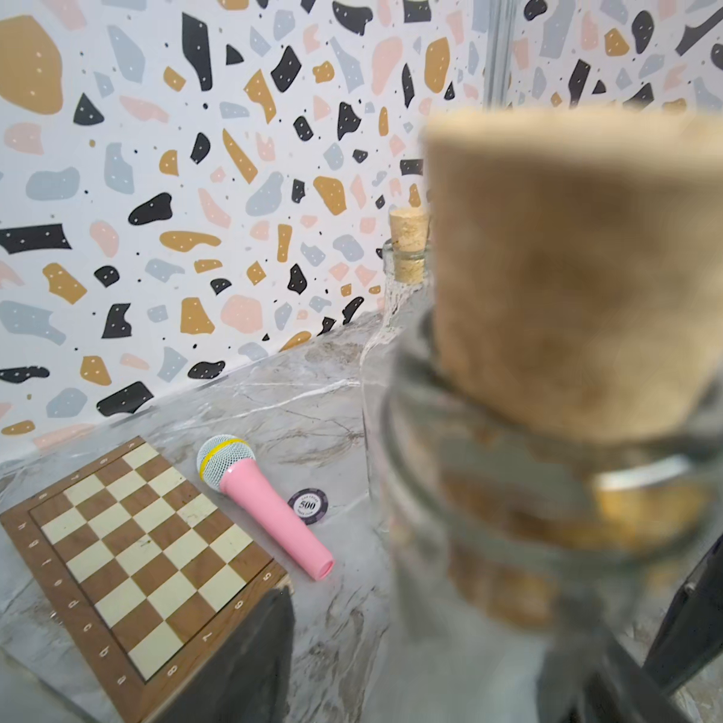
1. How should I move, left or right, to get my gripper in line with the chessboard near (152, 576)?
Easy: left.
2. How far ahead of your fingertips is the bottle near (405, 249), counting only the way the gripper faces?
6.5 in.
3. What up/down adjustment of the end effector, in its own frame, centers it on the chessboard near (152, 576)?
Go 7.2 in down.
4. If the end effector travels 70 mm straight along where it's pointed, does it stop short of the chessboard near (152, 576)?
Yes
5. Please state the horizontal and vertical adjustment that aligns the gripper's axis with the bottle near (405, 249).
Move 0.3 in left and 1.8 in up.
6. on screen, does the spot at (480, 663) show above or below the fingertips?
The spot at (480, 663) appears below the fingertips in the photo.
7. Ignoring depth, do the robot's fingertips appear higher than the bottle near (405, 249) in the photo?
No.
